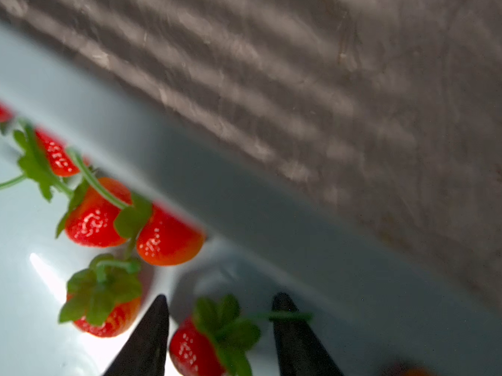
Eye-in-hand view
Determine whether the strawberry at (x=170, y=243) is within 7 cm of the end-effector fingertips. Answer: Yes
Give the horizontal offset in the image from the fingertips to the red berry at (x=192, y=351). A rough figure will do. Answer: Left by 1 cm
